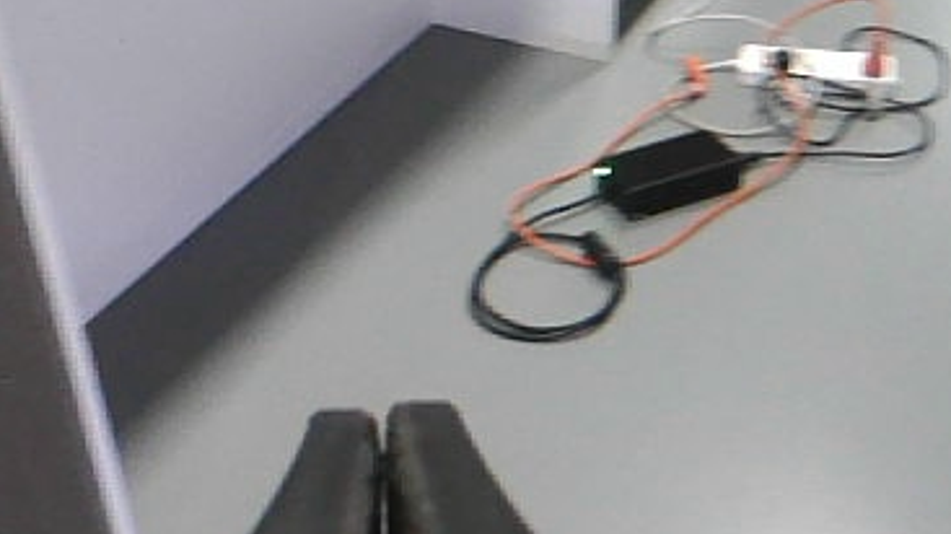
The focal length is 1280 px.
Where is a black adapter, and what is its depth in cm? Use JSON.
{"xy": [677, 172], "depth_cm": 164.2}
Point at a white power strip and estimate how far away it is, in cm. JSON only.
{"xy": [843, 68], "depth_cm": 187.2}
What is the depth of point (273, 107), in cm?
175.7
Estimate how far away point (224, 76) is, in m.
1.64
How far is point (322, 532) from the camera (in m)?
0.09
